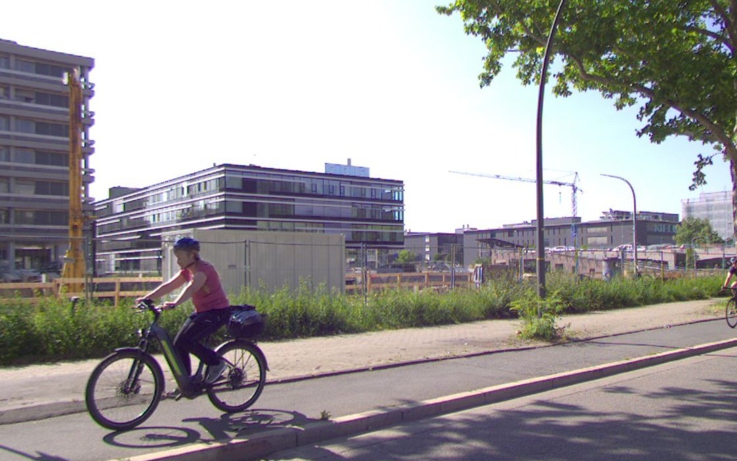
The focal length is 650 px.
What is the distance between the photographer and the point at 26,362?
31.9ft

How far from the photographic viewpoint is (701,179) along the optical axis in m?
22.8

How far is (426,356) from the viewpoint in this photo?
396 inches

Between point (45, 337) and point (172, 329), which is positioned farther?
point (45, 337)

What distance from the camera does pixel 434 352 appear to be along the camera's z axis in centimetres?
1062

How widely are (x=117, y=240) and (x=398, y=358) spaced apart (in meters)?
6.38

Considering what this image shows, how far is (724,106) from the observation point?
784 inches

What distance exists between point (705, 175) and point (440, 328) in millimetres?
13863

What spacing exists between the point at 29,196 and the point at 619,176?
7518 cm

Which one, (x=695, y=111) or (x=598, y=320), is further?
(x=695, y=111)

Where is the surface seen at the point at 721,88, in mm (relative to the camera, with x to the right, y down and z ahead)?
(10500, -4042, 19250)

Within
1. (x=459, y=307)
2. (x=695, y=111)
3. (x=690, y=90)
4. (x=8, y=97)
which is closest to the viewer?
(x=459, y=307)

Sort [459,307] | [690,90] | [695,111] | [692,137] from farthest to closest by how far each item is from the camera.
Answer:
1. [692,137]
2. [695,111]
3. [690,90]
4. [459,307]

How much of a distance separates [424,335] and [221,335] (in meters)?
7.29

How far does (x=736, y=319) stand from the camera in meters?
16.7

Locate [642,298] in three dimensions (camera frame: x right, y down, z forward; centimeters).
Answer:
(961, 229, 2251)

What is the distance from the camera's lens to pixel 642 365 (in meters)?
10.3

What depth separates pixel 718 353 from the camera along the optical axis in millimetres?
11421

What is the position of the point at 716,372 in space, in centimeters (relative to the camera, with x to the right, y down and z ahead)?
(510, 199, 937)

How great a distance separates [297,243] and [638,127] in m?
11.6

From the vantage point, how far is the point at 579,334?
13392 mm

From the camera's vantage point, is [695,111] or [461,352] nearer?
[461,352]

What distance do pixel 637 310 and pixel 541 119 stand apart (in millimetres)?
8319
